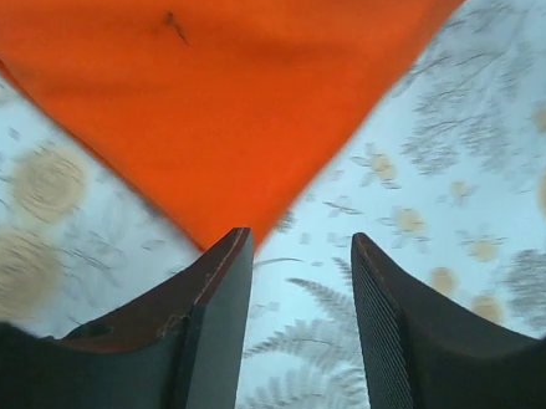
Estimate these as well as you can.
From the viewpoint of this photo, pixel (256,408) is 24 cm away.
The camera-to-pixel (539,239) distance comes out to 31 cm.
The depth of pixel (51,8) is 20 cm.
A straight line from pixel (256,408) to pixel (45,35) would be 19 cm long.
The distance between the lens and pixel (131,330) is 8 cm.
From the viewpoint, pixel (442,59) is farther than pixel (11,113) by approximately 8 cm.
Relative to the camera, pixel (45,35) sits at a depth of 20 cm.
